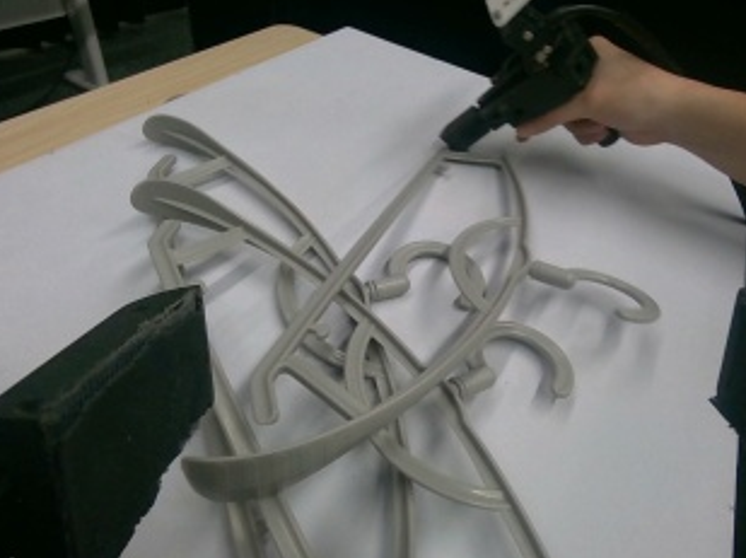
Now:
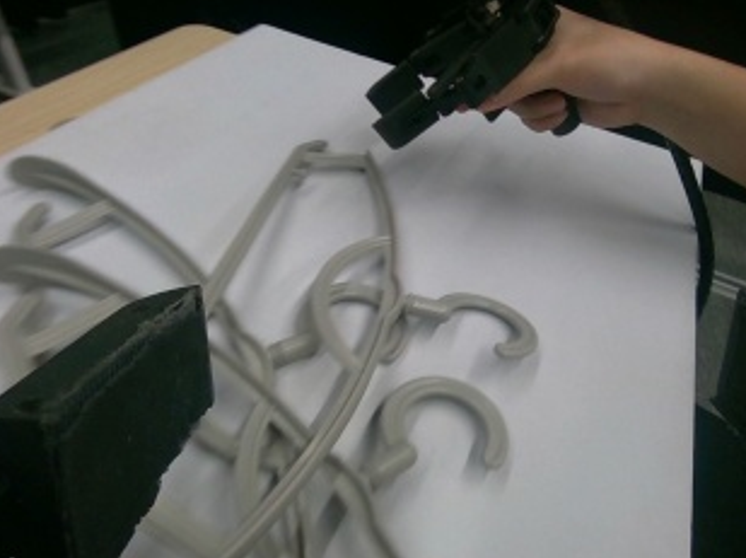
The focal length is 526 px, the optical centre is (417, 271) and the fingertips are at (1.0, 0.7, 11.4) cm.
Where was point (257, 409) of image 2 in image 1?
[359, 326]
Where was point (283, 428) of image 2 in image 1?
[382, 343]
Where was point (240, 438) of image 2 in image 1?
[345, 348]
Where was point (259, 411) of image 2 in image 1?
[362, 328]
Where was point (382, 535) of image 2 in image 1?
[471, 432]
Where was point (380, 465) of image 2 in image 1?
[467, 381]
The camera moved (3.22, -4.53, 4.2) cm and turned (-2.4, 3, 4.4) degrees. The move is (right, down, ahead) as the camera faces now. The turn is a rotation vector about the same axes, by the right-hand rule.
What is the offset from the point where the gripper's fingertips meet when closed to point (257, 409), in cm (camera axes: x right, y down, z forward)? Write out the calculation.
Same point in image 1: (359, 326)
Lens distortion: small
Without the rotation = (359, 326) rotated by (2.4, -3, -4.4) degrees = (335, 309)
Disparity in y = 309 - 409 = -100 px
Pixels from centre = 309 - 271 = 38 px
Depth = (focal length * move down - pixels from centre * move ahead) / disparity = (526 * (-4.53) - 38 * 4.2) / (-100) = (-2382.78 - 159.6) / (-100) = -2542.38 / (-100) = 25.4 cm
Right of the camera = (x - centre x) * depth / focal length = (257 - 417) * 25.4 / 526 = -7.7 cm
Down from the camera = (y - centre y) * depth / focal length = (409 - 271) * 25.4 / 526 = 6.7 cm
From the fingertips = (right, down, depth) - fingertips = (-7.7, 6.7, 25.4) - (1.0, 0.7, 11.4) = (-8.7, 6.0, 14.0) cm
Between the fingers? no
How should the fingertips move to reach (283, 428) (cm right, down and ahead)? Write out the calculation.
Same point in image 1: (382, 343)
Lens distortion: small
Without the rotation = (382, 343) rotated by (2.4, -3, -4.4) degrees = (359, 324)
Disparity in y = 324 - 428 = -104 px
Pixels from centre = 324 - 271 = 53 px
Depth = (focal length * move down - pixels from centre * move ahead) / disparity = (526 * (-4.53) - 53 * 4.2) / (-104) = (-2382.78 - 222.6) / (-104) = -2605.38 / (-104) = 25.1 cm
Right of the camera = (x - centre x) * depth / focal length = (283 - 417) * 25.1 / 526 = -6.4 cm
Down from the camera = (y - centre y) * depth / focal length = (428 - 271) * 25.1 / 526 = 7.5 cm
From the fingertips = (right, down, depth) - fingertips = (-6.4, 7.5, 25.1) - (1.0, 0.7, 11.4) = (-7.4, 6.8, 13.7) cm
Between the fingers? no
